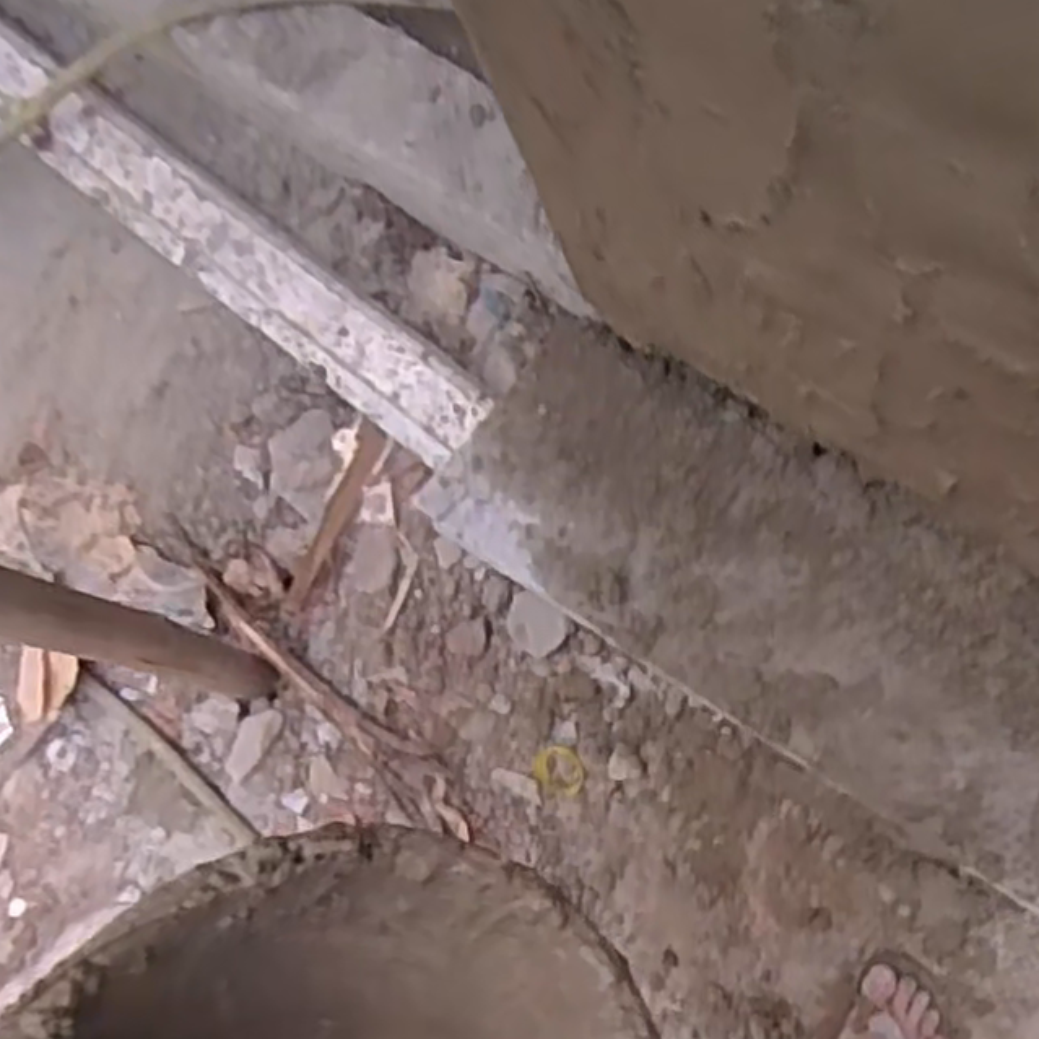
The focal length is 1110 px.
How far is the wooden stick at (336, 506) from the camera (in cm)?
141.9
